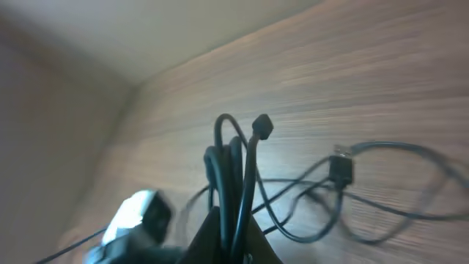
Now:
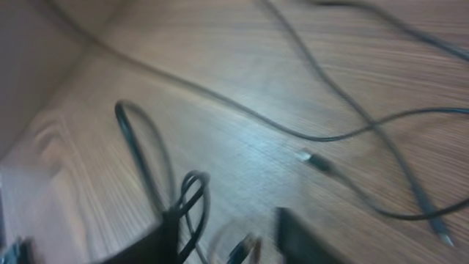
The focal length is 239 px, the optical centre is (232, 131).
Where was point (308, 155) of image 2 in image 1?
hidden
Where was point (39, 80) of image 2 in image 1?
[57, 209]
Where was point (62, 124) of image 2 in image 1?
[81, 240]
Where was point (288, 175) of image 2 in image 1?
hidden
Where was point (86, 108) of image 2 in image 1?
[97, 220]
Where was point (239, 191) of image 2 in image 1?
hidden
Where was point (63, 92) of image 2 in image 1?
[77, 213]
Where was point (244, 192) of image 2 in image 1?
hidden
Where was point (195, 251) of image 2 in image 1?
out of view
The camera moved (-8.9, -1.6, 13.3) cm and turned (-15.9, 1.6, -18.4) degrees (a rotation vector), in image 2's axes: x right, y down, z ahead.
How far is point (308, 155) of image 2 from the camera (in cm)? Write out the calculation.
Same point in image 1: hidden, so can't triangulate
Depth ≈ 23.5 cm
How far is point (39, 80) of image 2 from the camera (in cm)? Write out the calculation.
Same point in image 1: (57, 209)
Lens distortion: small
With the camera's turn undone = (57, 209) rotated by (15.9, -1.6, 18.4) degrees = (45, 83)
Parallax in x = 45 - 39 = 6 px, too small to triangulate
Depth ≈ 65.9 cm
